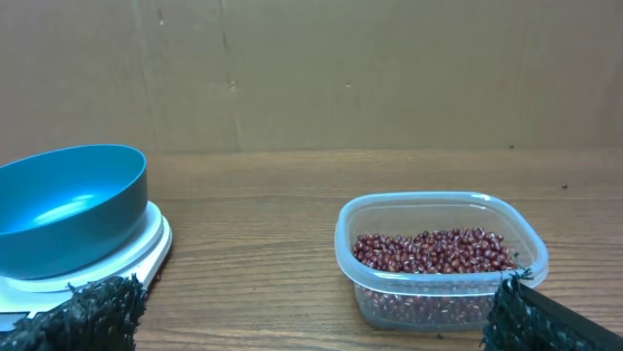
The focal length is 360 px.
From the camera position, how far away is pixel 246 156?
2.055 feet

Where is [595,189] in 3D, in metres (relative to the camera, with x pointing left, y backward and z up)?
(-0.382, -0.475, -0.020)

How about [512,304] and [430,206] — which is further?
[430,206]

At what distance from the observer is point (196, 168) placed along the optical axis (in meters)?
0.59

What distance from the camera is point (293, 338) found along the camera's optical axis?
0.980 feet

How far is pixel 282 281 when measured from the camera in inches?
14.02

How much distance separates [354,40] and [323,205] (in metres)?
0.27

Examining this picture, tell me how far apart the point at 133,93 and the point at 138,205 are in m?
0.34

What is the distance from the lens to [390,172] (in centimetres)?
54.9

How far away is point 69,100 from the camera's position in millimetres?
629

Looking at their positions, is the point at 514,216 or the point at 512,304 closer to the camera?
the point at 512,304

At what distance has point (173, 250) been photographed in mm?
407

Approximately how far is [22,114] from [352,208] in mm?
650

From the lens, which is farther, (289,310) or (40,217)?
(40,217)

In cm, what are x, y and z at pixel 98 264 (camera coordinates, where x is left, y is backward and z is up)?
(19.1, -33.0, -8.0)

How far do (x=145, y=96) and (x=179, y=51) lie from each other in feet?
0.34

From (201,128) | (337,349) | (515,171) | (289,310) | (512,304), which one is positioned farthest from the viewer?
(201,128)

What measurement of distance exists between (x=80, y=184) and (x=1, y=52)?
37.5 cm

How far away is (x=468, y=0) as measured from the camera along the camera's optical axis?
1.694ft

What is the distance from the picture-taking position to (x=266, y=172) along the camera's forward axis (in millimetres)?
570

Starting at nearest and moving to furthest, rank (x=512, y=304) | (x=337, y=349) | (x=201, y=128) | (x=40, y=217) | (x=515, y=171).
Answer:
1. (x=512, y=304)
2. (x=337, y=349)
3. (x=40, y=217)
4. (x=515, y=171)
5. (x=201, y=128)

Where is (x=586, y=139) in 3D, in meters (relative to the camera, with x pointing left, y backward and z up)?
(-0.468, -0.599, 0.061)

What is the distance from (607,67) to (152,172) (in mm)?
739
